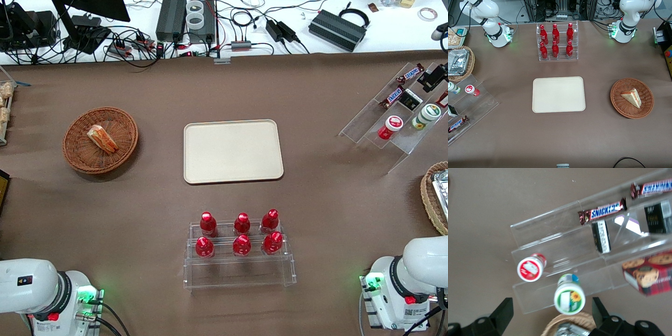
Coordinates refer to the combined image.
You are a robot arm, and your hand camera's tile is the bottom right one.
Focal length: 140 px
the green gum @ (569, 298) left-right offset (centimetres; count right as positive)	2
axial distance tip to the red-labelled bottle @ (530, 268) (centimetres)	14
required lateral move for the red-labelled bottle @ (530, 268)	left
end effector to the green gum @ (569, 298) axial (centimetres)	8
